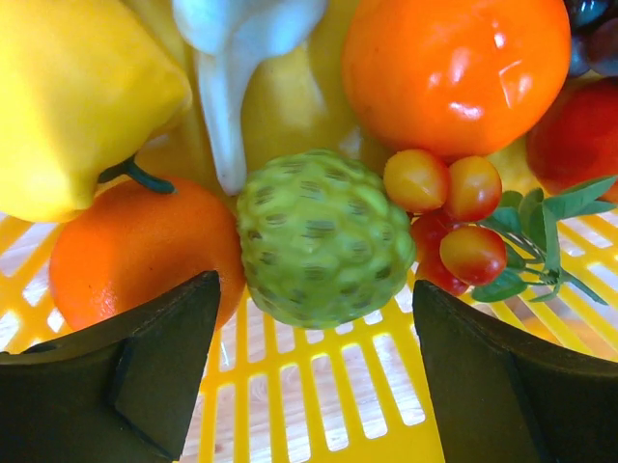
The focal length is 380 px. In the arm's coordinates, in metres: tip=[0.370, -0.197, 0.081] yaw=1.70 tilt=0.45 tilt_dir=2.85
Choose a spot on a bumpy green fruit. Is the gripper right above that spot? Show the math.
Bumpy green fruit: at (323, 236)
Spot straight below the gripper: (313, 281)
Error right in the image ≈ 0.001 m
Error up in the image ≈ 0.025 m
Image right, in the arm's axes = (cos(yaw), sin(yaw)) = (cos(1.70), sin(1.70)) = (-0.129, 0.992)
Image up, in the arm's axes = (-sin(yaw), cos(yaw)) = (-0.992, -0.129)
Move = error right × image right + error up × image up = 0.001 × (-0.129, 0.992) + 0.025 × (-0.992, -0.129) = (-0.025, -0.002) m
New position = tip + move = (0.370, -0.197) + (-0.025, -0.002) = (0.345, -0.199) m
Length of the move = √((-0.025)² + (-0.002)²) = 0.025 m
Lined up (within 0.02 m)? 0.025 ≥ 0.02, so no
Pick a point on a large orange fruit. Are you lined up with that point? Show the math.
Large orange fruit: at (454, 67)
Spot straight below the gripper: (313, 281)
Error right in the image ≈ 0.046 m
Error up in the image ≈ 0.079 m
Image right, in the arm's axes = (cos(yaw), sin(yaw)) = (cos(1.70), sin(1.70)) = (-0.129, 0.992)
Image up, in the arm's axes = (-sin(yaw), cos(yaw)) = (-0.992, -0.129)
Move = error right × image right + error up × image up = 0.046 × (-0.129, 0.992) + 0.079 × (-0.992, -0.129) = (-0.084, 0.035) m
New position = tip + move = (0.370, -0.197) + (-0.084, 0.035) = (0.286, -0.162) m
Length of the move = √((-0.084)² + 0.035²) = 0.091 m
Lined up (within 0.02 m)? 0.091 ≥ 0.02, so no
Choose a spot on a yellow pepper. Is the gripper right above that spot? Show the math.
Yellow pepper: at (77, 96)
Spot straight below the gripper: (313, 281)
Error right in the image ≈ -0.065 m
Error up in the image ≈ 0.071 m
Image right, in the arm's axes = (cos(yaw), sin(yaw)) = (cos(1.70), sin(1.70)) = (-0.129, 0.992)
Image up, in the arm's axes = (-sin(yaw), cos(yaw)) = (-0.992, -0.129)
Move = error right × image right + error up × image up = -0.065 × (-0.129, 0.992) + 0.071 × (-0.992, -0.129) = (-0.062, -0.074) m
New position = tip + move = (0.370, -0.197) + (-0.062, -0.074) = (0.308, -0.271) m
Length of the move = √((-0.062)² + (-0.074)²) = 0.097 m
Lined up (within 0.02 m)? 0.097 ≥ 0.02, so no
